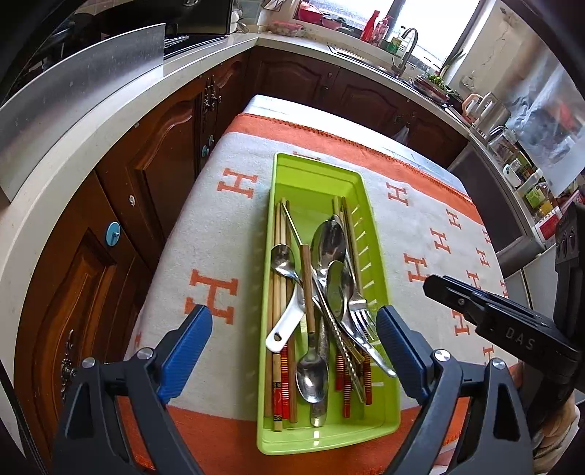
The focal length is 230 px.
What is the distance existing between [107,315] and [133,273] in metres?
0.10

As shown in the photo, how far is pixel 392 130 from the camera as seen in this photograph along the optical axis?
867 mm

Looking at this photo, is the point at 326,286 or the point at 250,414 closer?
the point at 250,414

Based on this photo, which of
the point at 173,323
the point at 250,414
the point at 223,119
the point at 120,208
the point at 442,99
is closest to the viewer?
the point at 250,414

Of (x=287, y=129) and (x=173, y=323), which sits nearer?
(x=173, y=323)

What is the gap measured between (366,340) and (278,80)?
37.55 inches

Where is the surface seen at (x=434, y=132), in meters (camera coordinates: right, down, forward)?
(0.692, -0.559, 0.814)

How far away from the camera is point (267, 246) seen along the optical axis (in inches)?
7.22

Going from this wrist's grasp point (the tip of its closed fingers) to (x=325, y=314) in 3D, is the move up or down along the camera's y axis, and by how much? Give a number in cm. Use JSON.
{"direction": "down", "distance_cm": 2.5}

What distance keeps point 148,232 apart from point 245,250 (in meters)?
0.29

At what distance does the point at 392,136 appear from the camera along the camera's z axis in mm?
892

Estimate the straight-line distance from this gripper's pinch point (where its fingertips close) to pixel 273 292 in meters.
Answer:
0.08

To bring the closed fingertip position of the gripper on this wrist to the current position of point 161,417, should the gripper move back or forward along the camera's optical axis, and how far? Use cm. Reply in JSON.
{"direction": "back", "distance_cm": 8.9}

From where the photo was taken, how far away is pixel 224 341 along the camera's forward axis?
0.18 m

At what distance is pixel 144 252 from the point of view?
14.90 inches

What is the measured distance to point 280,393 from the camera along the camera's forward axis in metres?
0.16

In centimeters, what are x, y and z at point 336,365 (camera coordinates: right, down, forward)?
(4.2, 11.0, 18.6)

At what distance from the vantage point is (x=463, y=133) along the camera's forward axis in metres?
0.76

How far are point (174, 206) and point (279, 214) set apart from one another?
37.5 centimetres

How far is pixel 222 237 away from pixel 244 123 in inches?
9.50

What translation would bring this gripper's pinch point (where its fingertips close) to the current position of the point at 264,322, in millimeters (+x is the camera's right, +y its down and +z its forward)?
(-18, 17, 20)

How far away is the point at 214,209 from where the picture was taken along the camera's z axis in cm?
24.2

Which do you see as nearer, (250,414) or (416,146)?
(250,414)

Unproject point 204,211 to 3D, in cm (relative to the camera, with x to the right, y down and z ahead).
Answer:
(-9.8, -4.1, 23.7)

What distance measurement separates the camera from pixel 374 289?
210 mm

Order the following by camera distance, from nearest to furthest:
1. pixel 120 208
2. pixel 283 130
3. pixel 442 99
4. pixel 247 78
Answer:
1. pixel 120 208
2. pixel 283 130
3. pixel 247 78
4. pixel 442 99

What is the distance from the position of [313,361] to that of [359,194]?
20.2 cm
